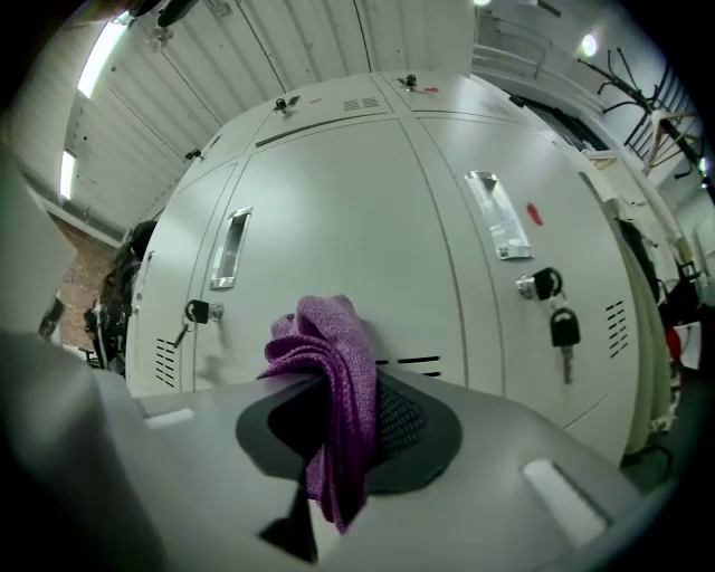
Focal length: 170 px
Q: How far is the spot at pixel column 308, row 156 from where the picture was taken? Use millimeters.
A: 195
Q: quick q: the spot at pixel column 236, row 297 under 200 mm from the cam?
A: yes
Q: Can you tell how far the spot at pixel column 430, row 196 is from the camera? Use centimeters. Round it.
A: 15
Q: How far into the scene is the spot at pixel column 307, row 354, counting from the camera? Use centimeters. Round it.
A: 9
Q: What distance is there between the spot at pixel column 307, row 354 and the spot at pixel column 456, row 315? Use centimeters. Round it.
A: 10
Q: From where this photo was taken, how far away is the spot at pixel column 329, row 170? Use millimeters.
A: 178
